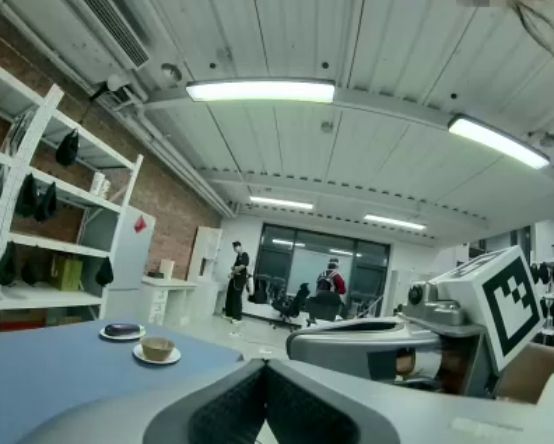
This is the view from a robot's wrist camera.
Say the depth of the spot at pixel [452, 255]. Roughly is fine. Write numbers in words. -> Fifteen feet
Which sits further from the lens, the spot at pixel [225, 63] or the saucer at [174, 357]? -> The spot at pixel [225, 63]
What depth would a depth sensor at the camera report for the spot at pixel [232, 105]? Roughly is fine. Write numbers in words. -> Seven feet
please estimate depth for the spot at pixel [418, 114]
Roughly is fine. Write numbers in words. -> Five feet
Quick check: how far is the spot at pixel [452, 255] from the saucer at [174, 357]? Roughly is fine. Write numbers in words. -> Twenty feet
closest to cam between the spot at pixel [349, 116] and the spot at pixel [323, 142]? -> The spot at pixel [349, 116]
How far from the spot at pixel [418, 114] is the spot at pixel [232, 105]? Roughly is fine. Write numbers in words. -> Six feet
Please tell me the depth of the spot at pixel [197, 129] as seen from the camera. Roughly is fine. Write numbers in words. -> Nine feet
